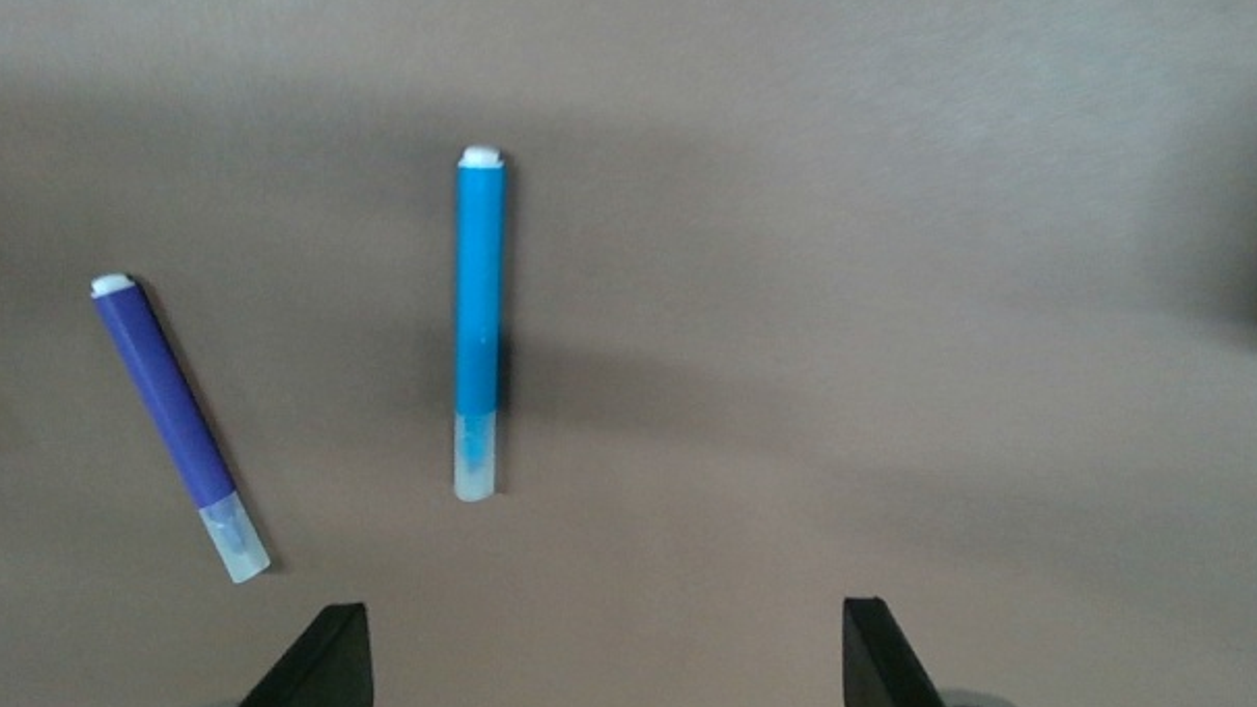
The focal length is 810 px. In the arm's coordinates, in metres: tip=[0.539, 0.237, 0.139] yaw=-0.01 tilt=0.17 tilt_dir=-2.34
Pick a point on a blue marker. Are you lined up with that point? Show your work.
Blue marker: at (123, 307)
Where the gripper would land: (672, 389)
Error right in the image ≈ -0.210 m
Error up in the image ≈ 0.033 m
Image right, in the arm's axes = (cos(yaw), sin(yaw)) = (cos(-0.01), sin(-0.01)) = (1.000, -0.010)
Image up, in the arm's axes = (-sin(yaw), cos(yaw)) = (0.010, 1.000)
Move = error right · image right + error up · image up = -0.210 · (1.000, -0.010) + 0.033 · (0.010, 1.000) = (-0.210, 0.035) m
Target = tip + move = (0.539, 0.237) + (-0.210, 0.035) = (0.329, 0.272) m
Length of the move = √((-0.210)² + 0.035²) = 0.213 m
Lined up (within 0.02 m)? 0.213 ≥ 0.02, so no
